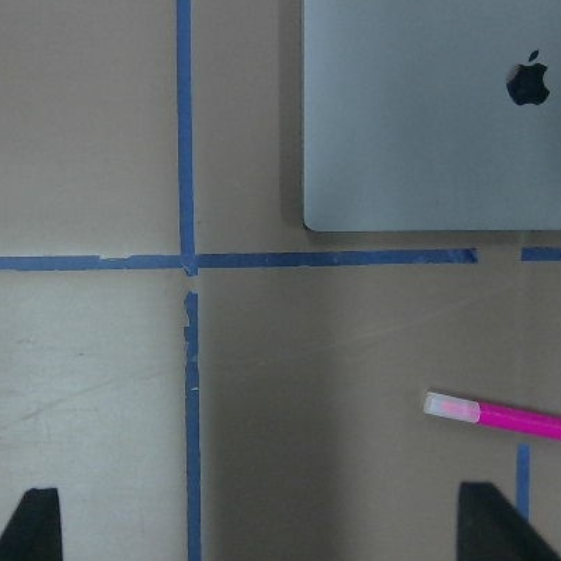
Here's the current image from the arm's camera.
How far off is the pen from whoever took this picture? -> Looks like 462 millimeters.
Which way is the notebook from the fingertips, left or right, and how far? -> My estimate is 180 millimeters to the right.
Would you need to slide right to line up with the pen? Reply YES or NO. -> YES
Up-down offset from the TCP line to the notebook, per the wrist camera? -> A correction of 164 millimeters up.
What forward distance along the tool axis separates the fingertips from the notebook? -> Still 308 millimeters.
